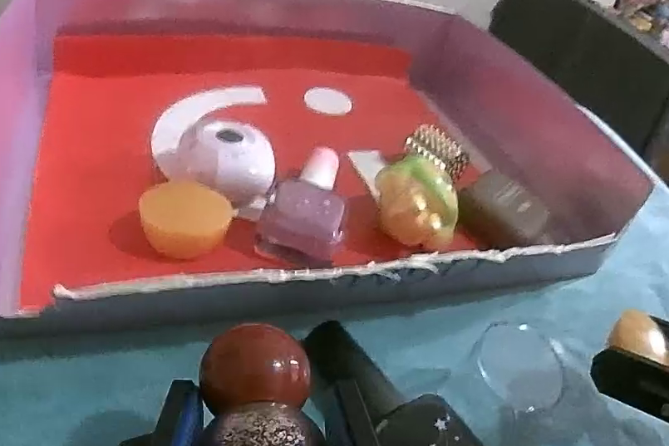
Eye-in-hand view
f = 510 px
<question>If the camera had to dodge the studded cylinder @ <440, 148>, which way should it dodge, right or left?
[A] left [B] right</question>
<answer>[A] left</answer>
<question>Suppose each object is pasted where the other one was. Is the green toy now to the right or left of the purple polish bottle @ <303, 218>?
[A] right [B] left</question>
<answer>[B] left</answer>
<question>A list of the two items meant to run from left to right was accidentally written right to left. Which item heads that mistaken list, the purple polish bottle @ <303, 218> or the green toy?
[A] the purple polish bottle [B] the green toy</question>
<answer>[B] the green toy</answer>
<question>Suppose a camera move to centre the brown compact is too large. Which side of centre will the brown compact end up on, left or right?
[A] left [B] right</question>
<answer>[A] left</answer>
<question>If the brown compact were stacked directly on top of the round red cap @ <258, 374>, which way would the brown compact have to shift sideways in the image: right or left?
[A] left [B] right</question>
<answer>[A] left</answer>
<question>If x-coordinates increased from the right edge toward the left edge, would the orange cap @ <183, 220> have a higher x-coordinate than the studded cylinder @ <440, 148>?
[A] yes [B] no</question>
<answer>[A] yes</answer>
